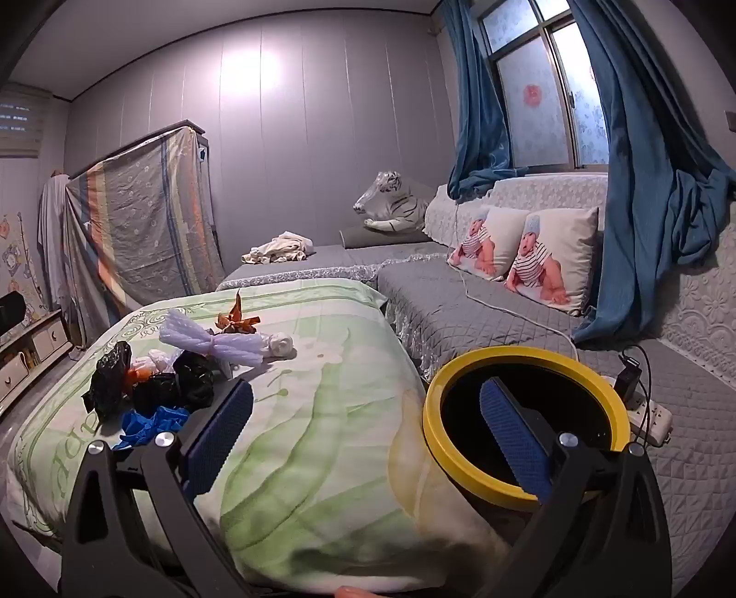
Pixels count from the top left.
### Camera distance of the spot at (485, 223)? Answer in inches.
49.6 in

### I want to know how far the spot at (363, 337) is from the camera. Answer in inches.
17.7 in

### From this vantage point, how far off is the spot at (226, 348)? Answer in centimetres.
33.9 cm

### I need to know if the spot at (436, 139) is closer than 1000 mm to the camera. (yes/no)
no

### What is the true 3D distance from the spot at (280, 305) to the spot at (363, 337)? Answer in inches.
10.1 in

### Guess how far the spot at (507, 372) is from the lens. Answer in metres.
0.386 m

